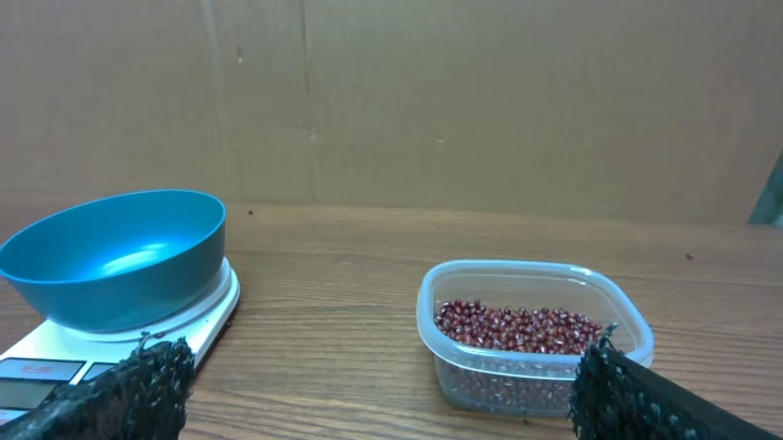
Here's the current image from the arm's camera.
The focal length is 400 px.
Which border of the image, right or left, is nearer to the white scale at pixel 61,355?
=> Left.
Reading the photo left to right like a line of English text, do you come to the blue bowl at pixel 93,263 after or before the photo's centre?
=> Before.
